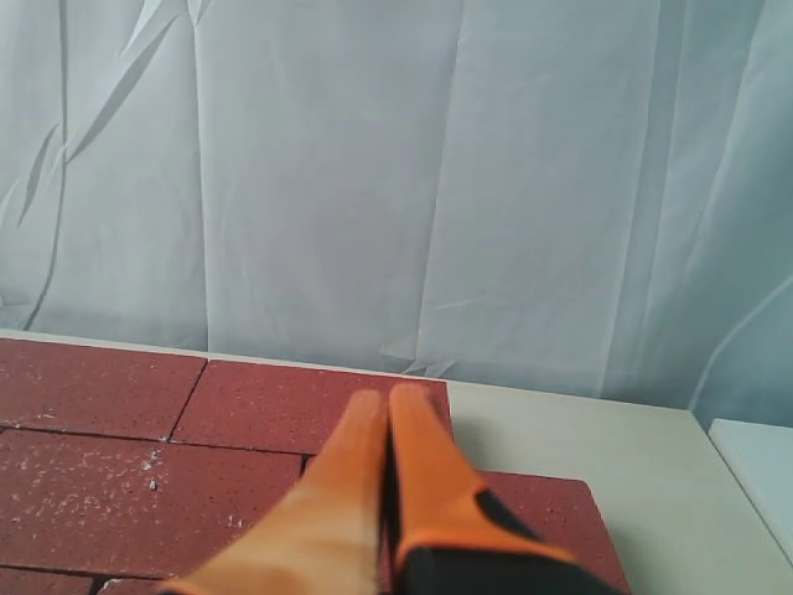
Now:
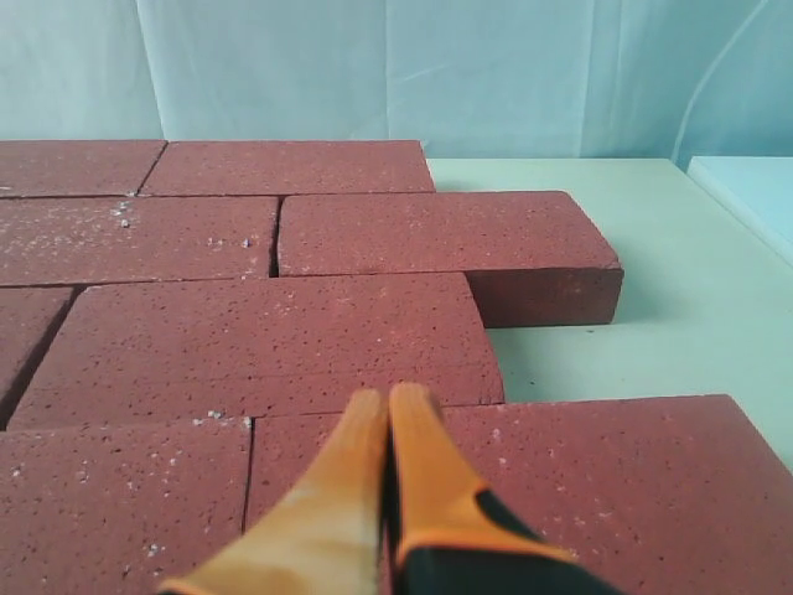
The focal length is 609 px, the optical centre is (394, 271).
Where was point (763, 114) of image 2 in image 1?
[785, 378]
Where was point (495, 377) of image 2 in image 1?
out of view
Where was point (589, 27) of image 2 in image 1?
[618, 285]
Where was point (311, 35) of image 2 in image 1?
[356, 261]
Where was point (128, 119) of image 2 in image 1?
[173, 311]
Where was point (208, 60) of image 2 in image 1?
[257, 271]
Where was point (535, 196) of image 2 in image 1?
[554, 483]
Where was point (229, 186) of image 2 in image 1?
[259, 434]
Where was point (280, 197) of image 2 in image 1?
[306, 455]
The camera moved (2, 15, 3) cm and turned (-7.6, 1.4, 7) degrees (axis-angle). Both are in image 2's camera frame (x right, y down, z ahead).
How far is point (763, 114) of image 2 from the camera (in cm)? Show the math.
In image 1: (785, 378)
Lens distortion: small
With the camera's turn undone = (785, 378) rotated by (7.6, -1.4, -7) degrees = (766, 249)
Disparity in y = 249 − 114 = 135 px
Pixels from centre = 249 − 271 = -22 px
Depth = (focal length × move down − pixels from centre × move ahead) ÷ disparity = (609 × 15 − (-22) × 3) ÷ 135 = (9135 − (-66)) ÷ 135 = 9201 ÷ 135 = 68.2 cm
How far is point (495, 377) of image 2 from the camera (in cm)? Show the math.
In image 1: out of view, so can't triangulate
Depth ≈ 31.9 cm
